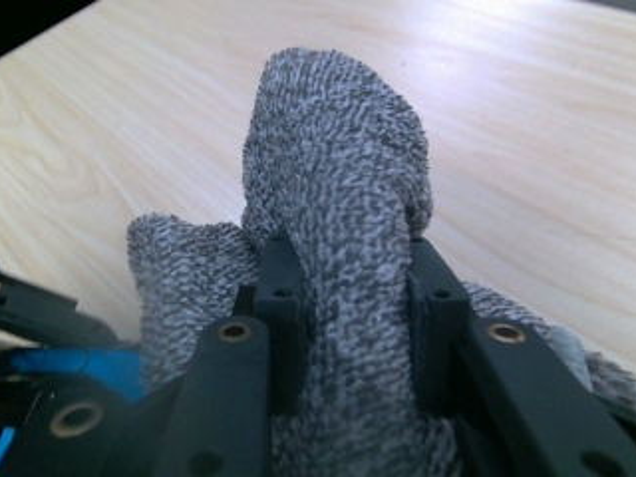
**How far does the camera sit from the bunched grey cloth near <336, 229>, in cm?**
About 8.2 cm from the camera.

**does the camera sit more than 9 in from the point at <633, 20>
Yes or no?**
Yes.

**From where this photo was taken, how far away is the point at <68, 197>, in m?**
0.285 m.

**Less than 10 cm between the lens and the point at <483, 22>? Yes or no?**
No.

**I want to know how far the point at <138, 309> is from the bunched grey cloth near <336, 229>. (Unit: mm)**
About 185 mm apart.

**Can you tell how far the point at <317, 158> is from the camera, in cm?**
Around 9.0 cm.

